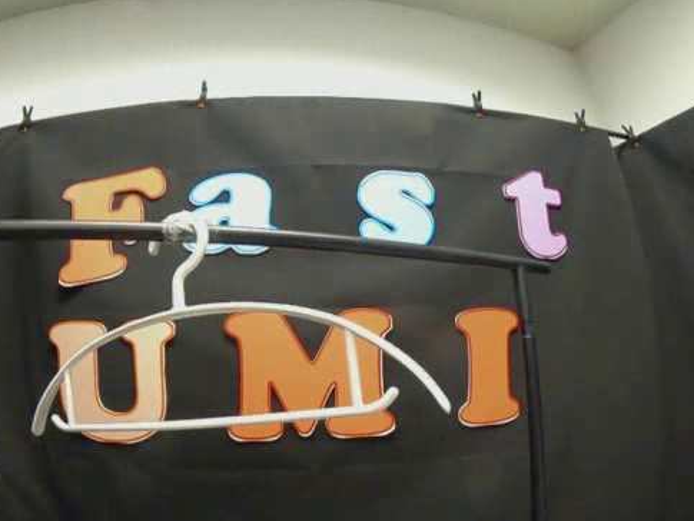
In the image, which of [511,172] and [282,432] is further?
[511,172]

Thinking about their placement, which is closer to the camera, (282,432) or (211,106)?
(282,432)

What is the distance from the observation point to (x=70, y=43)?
1.320 meters

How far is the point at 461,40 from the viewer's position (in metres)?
1.838

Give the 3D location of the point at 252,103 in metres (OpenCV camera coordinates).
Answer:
(-0.261, -0.506, 1.202)

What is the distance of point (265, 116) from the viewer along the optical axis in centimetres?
119.1

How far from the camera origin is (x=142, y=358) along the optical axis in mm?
957

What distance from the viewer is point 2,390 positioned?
2.687ft

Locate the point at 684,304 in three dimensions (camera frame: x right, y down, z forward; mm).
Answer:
(954, 94, 1040)

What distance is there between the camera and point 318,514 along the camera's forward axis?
854 millimetres

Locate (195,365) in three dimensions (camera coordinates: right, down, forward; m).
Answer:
(-0.351, 0.264, 0.984)

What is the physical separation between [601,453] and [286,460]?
0.809m

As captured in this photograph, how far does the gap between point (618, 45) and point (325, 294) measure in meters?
1.955

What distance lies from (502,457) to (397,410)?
0.972 feet

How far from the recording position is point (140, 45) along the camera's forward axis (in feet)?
4.747

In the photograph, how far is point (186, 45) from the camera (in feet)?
5.018

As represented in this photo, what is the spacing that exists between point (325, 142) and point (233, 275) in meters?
0.456

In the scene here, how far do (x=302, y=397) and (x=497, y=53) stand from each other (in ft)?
6.133

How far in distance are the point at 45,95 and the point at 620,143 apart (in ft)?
6.419

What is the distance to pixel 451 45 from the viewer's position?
1815 millimetres
